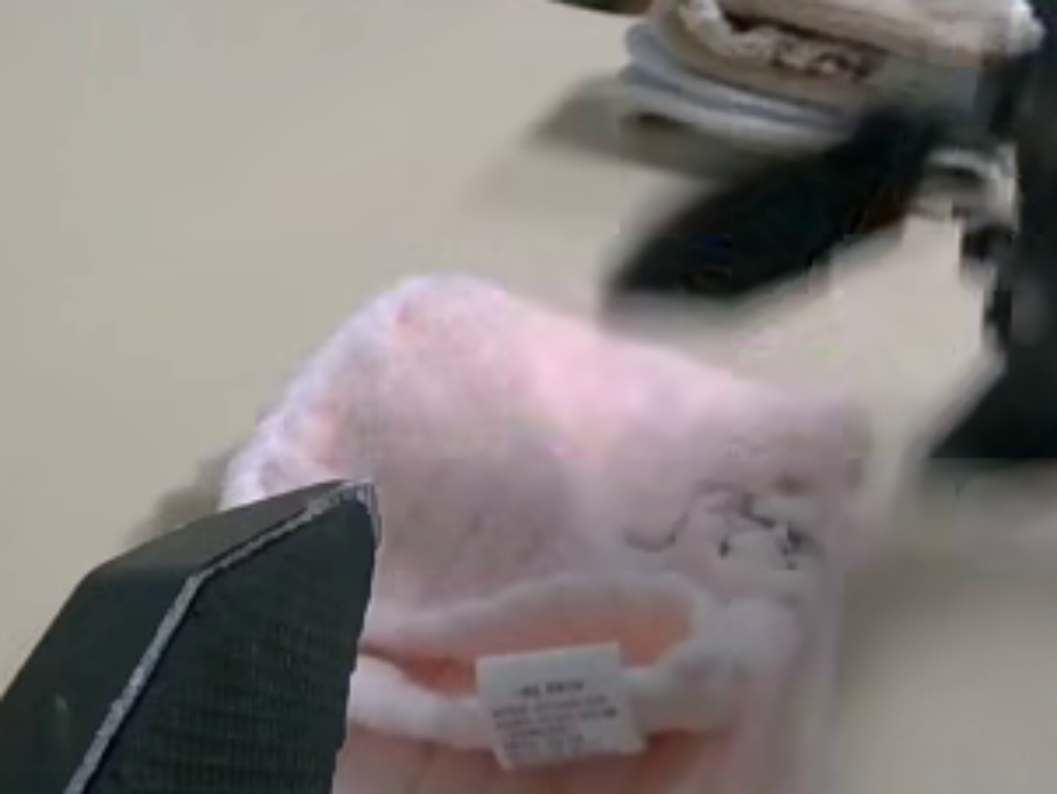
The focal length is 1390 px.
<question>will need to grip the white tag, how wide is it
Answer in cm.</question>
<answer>roughly 2.5 centimetres</answer>
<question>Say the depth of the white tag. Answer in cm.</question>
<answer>Somewhere near 24.2 centimetres.</answer>
